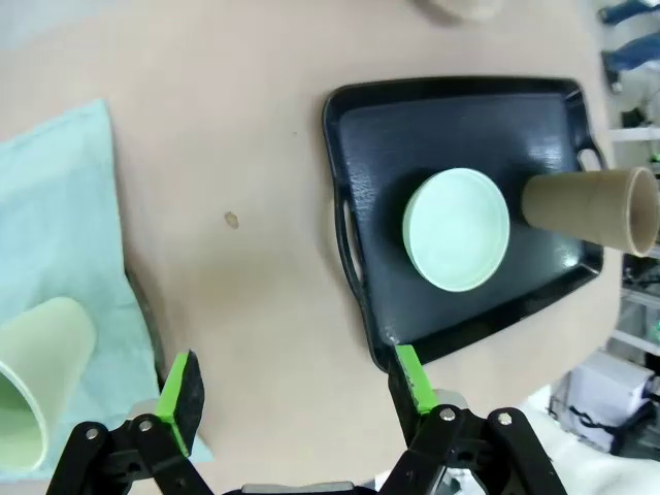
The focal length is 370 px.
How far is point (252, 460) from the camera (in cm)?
37.2
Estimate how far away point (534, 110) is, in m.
0.407
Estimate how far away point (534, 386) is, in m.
0.481
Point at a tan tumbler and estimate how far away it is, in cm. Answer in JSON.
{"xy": [588, 206], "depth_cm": 30.3}
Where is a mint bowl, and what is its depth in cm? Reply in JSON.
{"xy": [456, 230], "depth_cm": 33.7}
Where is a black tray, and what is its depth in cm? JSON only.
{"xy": [454, 124], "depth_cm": 37.7}
